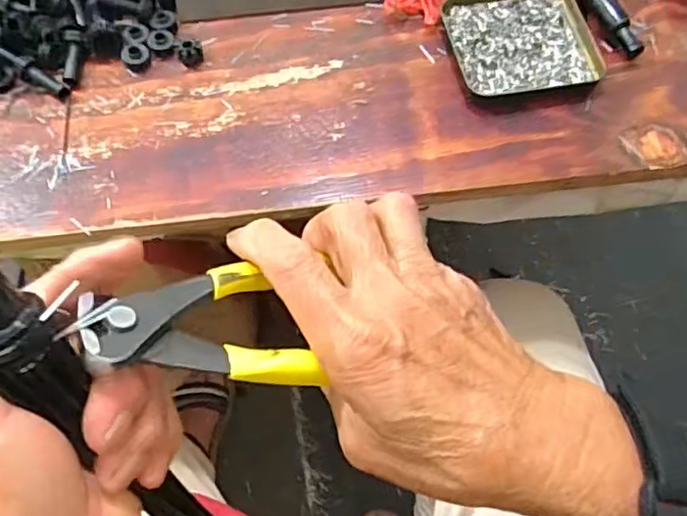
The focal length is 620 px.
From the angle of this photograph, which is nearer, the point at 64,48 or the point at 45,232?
the point at 45,232

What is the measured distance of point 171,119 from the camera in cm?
42.3

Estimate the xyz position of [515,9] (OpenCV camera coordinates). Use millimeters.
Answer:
(126, -182, 451)

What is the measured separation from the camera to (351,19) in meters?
0.460

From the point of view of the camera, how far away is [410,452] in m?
0.221

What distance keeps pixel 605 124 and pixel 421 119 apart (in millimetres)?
120

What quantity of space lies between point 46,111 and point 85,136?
0.039 m

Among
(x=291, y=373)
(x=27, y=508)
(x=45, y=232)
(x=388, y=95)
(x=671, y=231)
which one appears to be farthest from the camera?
(x=671, y=231)

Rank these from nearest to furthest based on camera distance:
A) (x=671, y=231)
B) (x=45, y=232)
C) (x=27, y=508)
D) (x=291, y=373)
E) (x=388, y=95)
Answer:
(x=27, y=508) → (x=291, y=373) → (x=45, y=232) → (x=388, y=95) → (x=671, y=231)

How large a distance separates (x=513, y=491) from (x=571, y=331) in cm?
34.2

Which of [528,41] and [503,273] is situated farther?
[503,273]

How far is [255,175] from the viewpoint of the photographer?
402 mm

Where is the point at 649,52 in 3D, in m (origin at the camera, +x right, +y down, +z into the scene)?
(0.216, -0.145, 0.435)

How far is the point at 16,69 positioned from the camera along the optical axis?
0.433m

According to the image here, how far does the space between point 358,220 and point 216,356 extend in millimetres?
77

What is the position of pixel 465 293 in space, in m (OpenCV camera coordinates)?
(0.049, 0.014, 0.250)

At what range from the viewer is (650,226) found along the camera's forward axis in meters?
1.177

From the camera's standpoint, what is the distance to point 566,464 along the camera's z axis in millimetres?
215

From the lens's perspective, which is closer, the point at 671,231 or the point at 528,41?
the point at 528,41

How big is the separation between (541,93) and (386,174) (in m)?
0.125

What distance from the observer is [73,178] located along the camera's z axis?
0.404 m

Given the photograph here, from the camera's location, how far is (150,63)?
17.43 inches

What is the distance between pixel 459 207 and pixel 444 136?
76 millimetres
